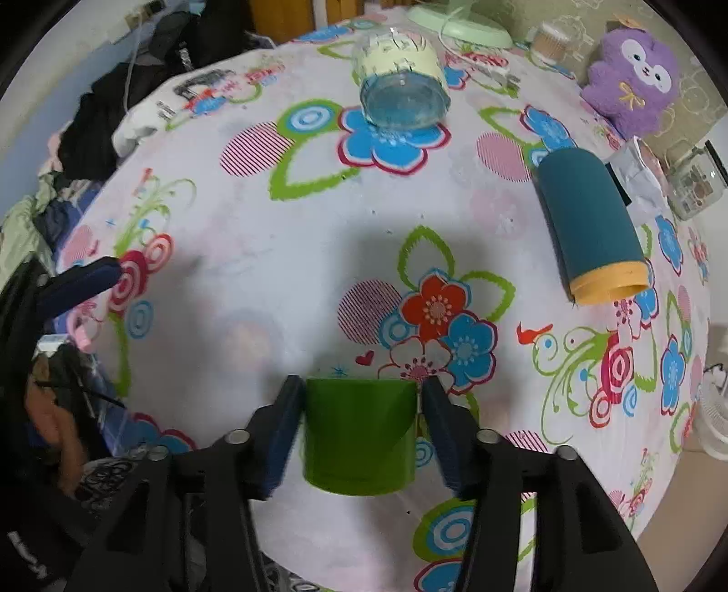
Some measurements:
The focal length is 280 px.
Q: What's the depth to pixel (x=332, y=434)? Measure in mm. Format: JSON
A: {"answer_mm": 100}
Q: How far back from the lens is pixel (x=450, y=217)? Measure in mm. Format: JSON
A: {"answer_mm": 169}
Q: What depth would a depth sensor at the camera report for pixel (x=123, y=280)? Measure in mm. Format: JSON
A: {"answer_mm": 158}
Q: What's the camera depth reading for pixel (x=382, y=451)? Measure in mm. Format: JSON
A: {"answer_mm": 98}
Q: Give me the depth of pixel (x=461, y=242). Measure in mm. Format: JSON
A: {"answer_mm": 165}
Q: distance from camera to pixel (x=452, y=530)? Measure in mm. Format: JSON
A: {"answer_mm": 128}
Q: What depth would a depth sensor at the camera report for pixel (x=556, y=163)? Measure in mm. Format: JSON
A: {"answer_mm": 141}
